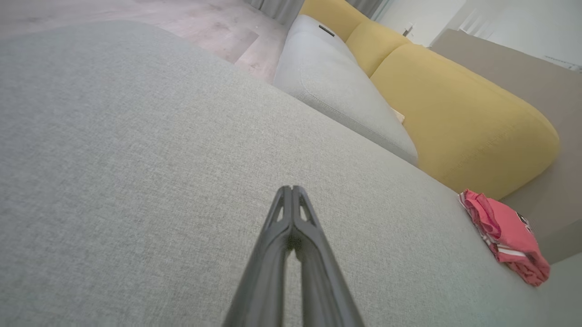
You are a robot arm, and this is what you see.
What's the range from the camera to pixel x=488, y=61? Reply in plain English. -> From the lens, pixel x=488, y=61 is about 115.5 cm away.
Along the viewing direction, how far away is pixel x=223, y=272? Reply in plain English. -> The camera is separated from pixel x=223, y=272 by 16.3 cm.
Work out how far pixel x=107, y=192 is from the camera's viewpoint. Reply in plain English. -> In this image, the depth of pixel x=107, y=192 is roughly 15.6 cm.
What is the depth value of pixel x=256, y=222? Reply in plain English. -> Pixel x=256, y=222 appears at a camera distance of 20.0 cm.
